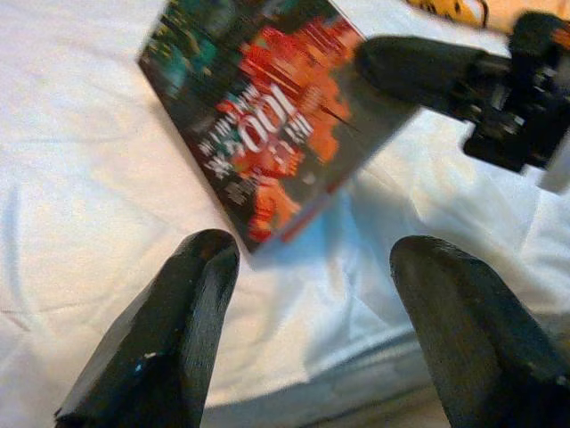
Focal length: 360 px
further back: pixel (460, 190) or pixel (28, 349) ... Pixel (460, 190).
pixel (28, 386) depth value ... 21.6 cm.
camera range to pixel (128, 192) ... 27.8 cm.
distance camera to pixel (138, 171) ... 29.1 cm.
pixel (319, 276) observed depth ... 26.3 cm.
